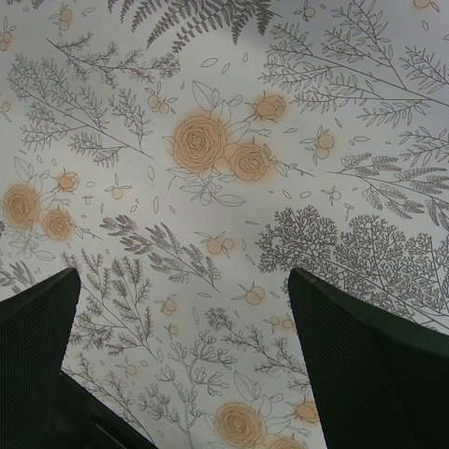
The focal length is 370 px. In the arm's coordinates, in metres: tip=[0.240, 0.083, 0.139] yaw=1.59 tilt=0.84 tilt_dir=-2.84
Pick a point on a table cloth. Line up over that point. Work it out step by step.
Table cloth: at (181, 150)
Spot straight below the gripper: (237, 242)
Error right in the picture ≈ -0.044 m
Error up in the picture ≈ 0.069 m
Picture right, in the arm's axes = (cos(yaw), sin(yaw)) = (cos(1.59), sin(1.59)) = (-0.019, 1.000)
Picture up, in the arm's axes = (-sin(yaw), cos(yaw)) = (-1.000, -0.019)
Move = error right × picture right + error up × picture up = -0.044 × (-0.019, 1.000) + 0.069 × (-1.000, -0.019) = (-0.068, -0.045) m
Target = tip + move = (0.240, 0.083) + (-0.068, -0.045) = (0.172, 0.038) m
Distance to move = √((-0.068)² + (-0.045)²) = 0.082 m
Lined up before moving (within 0.02 m)? 0.082 ≥ 0.02, so no
